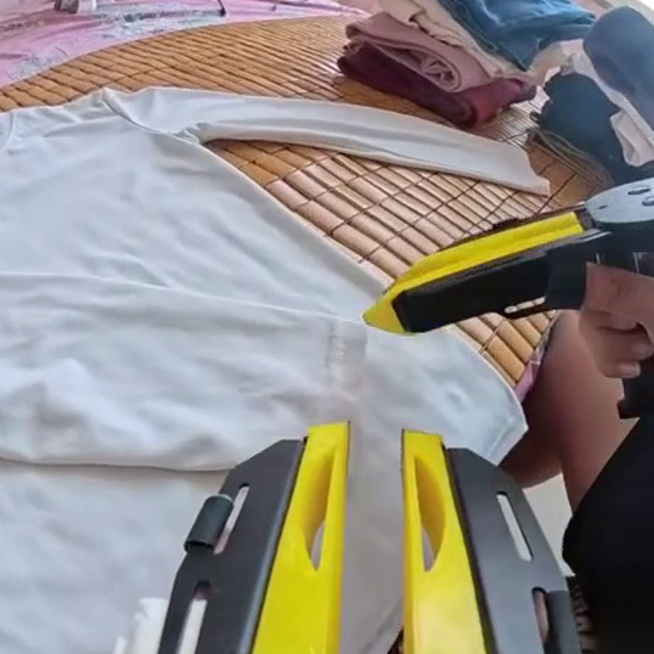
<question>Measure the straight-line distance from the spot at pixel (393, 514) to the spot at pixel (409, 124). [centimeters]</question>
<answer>Somewhere around 61.2 centimeters.</answer>
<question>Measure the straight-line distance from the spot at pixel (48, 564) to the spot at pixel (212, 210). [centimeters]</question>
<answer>Somewhere around 35.0 centimeters.</answer>
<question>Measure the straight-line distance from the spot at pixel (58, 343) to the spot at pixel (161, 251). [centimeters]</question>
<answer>Somewhere around 12.6 centimeters.</answer>
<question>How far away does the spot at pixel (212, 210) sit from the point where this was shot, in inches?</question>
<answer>The camera is 16.5 inches from the spot at pixel (212, 210).</answer>
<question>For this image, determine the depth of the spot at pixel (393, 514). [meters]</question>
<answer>The spot at pixel (393, 514) sits about 0.256 meters away.</answer>
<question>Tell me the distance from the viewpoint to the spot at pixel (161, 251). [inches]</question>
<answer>Roughly 14.6 inches.</answer>
